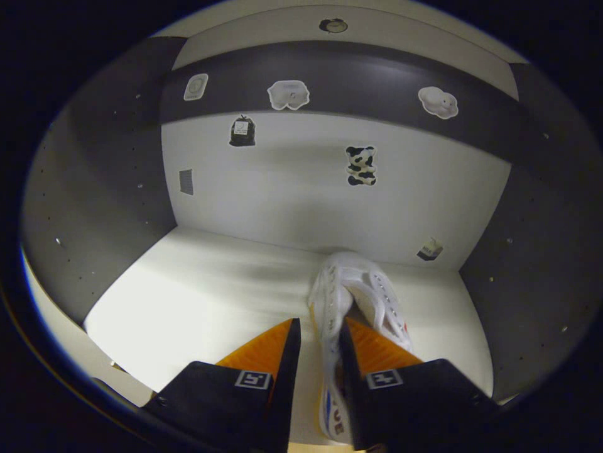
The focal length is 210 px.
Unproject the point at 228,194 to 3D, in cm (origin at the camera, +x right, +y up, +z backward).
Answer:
(-10.2, 5.1, -26.2)

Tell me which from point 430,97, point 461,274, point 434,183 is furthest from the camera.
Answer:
point 461,274

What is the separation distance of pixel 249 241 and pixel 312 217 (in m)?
0.112

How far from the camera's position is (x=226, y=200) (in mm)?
268

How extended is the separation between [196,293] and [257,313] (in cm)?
8.1

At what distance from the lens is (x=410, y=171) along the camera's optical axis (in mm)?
193

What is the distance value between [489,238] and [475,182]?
0.305 ft

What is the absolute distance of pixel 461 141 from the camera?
6.01 inches

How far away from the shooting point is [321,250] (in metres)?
0.282

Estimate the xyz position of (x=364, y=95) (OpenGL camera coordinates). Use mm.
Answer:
(62, 157, -159)

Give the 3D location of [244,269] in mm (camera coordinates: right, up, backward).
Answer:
(-75, -63, -248)

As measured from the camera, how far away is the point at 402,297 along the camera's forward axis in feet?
0.695

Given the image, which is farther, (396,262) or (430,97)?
(396,262)

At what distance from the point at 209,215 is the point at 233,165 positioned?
0.342ft

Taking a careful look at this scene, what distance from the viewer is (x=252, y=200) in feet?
0.851

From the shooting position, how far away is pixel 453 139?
0.156m

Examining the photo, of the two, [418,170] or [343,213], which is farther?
[343,213]

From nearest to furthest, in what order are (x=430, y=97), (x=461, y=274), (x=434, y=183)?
(x=430, y=97) < (x=434, y=183) < (x=461, y=274)

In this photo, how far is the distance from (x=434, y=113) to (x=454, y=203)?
129 millimetres

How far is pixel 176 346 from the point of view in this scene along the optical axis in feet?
0.437

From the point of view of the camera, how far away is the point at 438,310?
0.185 meters

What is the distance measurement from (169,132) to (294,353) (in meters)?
0.335

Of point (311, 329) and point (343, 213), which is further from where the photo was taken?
point (343, 213)
